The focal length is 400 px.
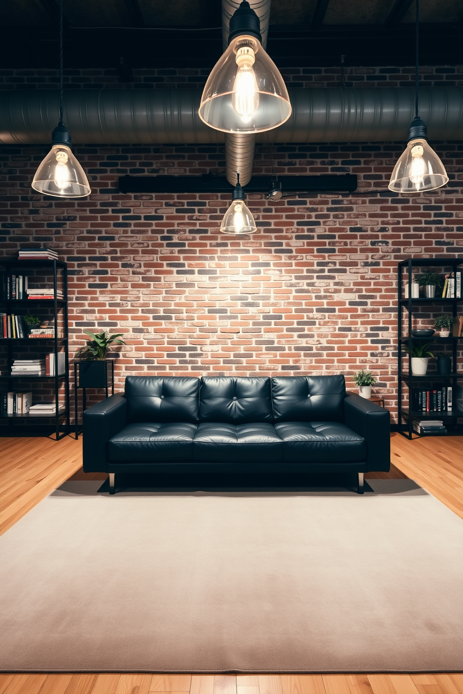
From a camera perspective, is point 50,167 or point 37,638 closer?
point 37,638

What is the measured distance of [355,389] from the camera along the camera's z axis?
15.3 feet

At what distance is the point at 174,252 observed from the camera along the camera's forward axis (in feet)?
15.4

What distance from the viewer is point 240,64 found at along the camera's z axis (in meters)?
1.35

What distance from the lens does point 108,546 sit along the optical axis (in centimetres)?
222

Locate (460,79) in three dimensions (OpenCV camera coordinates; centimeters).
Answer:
(262, -305, 456)

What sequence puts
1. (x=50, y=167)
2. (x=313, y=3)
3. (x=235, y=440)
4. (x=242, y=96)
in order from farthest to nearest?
1. (x=313, y=3)
2. (x=235, y=440)
3. (x=50, y=167)
4. (x=242, y=96)

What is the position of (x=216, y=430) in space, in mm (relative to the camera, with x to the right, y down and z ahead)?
(-118, 674, 3219)

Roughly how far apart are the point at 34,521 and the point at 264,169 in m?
4.15

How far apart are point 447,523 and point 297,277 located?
2.95m

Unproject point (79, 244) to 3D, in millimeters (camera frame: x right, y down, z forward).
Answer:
(-1795, -1207, 4711)

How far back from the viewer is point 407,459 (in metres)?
3.72

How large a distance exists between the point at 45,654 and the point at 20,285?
3.80 m

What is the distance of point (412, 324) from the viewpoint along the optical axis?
4.73m

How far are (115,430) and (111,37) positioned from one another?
12.1ft

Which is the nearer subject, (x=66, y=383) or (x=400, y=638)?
(x=400, y=638)

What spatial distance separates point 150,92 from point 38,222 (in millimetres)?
2030

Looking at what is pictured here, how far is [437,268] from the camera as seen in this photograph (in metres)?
4.76

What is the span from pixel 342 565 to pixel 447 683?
2.23 ft

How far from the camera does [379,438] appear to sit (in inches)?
115

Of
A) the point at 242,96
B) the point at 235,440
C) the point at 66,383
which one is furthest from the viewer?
the point at 66,383

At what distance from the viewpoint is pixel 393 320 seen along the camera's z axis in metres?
4.71
